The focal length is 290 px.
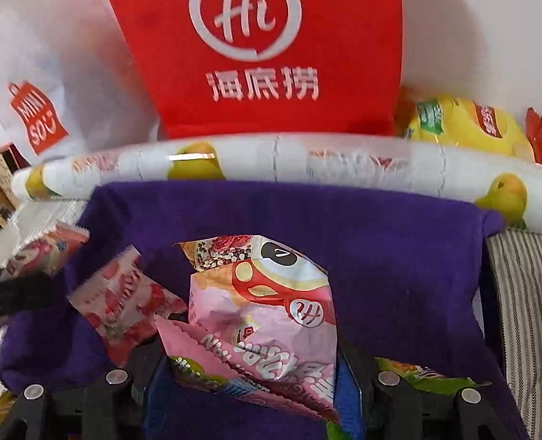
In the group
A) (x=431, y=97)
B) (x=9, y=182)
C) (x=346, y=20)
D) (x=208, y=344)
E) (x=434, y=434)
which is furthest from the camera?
(x=9, y=182)

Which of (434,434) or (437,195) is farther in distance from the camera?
(437,195)

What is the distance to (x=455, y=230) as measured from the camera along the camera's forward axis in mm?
174

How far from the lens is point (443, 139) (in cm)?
22.8

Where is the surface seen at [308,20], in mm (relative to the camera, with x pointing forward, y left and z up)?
(170, -28, 140)

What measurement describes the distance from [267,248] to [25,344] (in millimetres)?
203

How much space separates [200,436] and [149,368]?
9.9 cm

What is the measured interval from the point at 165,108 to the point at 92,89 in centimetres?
8.3

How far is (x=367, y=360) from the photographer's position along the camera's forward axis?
8.2cm

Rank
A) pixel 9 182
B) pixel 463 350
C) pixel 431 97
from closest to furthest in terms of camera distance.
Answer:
pixel 463 350 < pixel 431 97 < pixel 9 182

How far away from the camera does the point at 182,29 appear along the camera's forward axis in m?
0.19

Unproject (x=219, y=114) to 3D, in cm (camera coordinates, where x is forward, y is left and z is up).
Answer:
(25.5, 4.6, 9.8)

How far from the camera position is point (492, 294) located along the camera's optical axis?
14.0 centimetres

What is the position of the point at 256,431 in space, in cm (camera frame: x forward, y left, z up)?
(13.3, 0.7, -11.8)

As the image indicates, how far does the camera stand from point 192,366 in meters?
0.08

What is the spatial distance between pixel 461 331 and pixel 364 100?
180 millimetres

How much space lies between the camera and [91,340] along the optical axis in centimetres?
17.7

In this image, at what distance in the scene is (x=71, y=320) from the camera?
189mm

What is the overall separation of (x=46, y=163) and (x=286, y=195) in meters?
0.30

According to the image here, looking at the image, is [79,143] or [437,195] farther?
[79,143]

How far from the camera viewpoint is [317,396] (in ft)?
0.26

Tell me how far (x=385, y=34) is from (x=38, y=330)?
0.34 metres

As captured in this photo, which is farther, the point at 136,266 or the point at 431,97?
the point at 431,97
